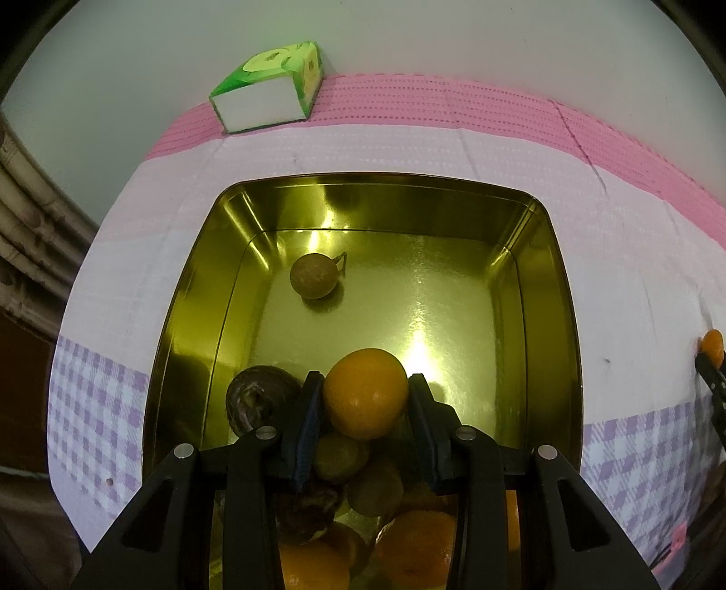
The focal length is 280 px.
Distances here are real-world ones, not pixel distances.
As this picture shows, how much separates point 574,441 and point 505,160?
0.697 feet

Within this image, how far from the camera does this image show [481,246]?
0.513ft

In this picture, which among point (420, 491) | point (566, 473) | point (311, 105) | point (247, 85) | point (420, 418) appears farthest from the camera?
point (311, 105)

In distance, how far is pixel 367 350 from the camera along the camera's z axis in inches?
4.38

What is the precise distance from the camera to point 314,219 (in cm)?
15.8

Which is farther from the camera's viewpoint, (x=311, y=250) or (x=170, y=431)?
(x=311, y=250)

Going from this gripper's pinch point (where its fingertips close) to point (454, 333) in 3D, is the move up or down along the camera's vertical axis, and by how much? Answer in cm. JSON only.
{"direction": "up", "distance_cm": 2.1}

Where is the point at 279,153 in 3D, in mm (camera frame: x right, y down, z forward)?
(-74, -135, 210)

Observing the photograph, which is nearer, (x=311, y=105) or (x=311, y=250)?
(x=311, y=250)

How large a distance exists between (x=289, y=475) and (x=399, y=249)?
0.430 feet

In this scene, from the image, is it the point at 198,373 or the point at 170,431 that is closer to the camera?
the point at 170,431

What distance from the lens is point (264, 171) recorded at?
7.91 inches

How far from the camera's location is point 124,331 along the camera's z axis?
0.155m

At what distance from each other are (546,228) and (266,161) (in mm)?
216

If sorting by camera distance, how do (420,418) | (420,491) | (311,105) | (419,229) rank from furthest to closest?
(311,105) → (419,229) → (420,491) → (420,418)

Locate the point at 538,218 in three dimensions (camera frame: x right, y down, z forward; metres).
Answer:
(0.087, -0.044, 0.114)

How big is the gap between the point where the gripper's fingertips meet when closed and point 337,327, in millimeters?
31

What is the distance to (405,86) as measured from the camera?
0.812 ft

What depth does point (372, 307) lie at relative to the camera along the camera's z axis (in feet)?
0.486

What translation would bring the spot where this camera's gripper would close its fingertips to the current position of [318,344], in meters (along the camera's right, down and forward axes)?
(-0.023, -0.015, 0.012)

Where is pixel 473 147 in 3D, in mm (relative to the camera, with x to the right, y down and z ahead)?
(94, -136, 196)

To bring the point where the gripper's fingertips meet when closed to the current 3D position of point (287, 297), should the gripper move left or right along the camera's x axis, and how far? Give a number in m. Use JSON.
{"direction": "left", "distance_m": 0.043}

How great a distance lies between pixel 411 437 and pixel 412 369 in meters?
0.034

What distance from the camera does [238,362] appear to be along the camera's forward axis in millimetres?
141

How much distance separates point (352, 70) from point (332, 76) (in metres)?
0.028

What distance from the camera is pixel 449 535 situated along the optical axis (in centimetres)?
7.8

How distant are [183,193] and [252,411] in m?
0.216
